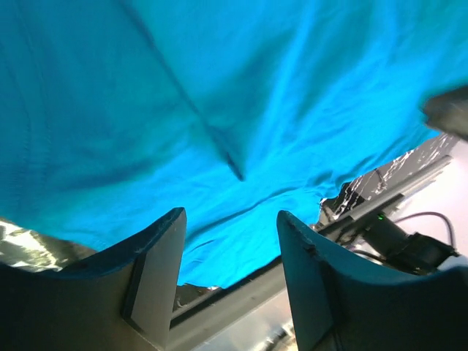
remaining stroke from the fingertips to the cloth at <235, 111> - 0.052m
